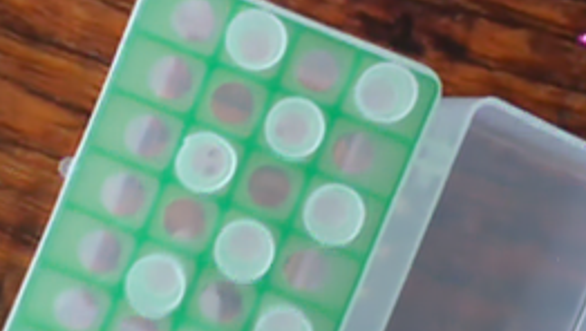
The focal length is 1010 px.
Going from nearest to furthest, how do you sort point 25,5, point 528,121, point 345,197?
point 345,197
point 528,121
point 25,5

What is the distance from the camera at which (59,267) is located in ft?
0.890

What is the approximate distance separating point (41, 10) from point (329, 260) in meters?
0.193

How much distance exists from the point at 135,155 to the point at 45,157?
0.465 ft

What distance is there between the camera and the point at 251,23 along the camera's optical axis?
0.847 feet

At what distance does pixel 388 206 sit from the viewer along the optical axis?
0.881 ft

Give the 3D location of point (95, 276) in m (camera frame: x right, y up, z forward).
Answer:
(-0.054, -0.030, 0.270)

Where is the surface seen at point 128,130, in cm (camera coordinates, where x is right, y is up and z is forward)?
(-4.4, 0.9, 27.1)

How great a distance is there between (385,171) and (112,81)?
0.077 metres

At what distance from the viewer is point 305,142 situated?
0.260m

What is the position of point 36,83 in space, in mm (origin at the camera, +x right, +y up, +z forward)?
(-102, 33, 400)

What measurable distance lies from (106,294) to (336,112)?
79 mm

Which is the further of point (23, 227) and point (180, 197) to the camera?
point (23, 227)

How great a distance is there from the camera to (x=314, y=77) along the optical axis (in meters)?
0.268

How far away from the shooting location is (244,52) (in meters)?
0.258

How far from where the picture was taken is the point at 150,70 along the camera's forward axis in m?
0.271

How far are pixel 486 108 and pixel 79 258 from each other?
12.1cm

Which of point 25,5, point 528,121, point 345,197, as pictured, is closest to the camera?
point 345,197

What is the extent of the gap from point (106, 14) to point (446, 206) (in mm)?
156

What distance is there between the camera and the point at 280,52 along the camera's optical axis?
0.254 m

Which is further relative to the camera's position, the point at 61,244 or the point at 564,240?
the point at 564,240

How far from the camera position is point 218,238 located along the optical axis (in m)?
0.260
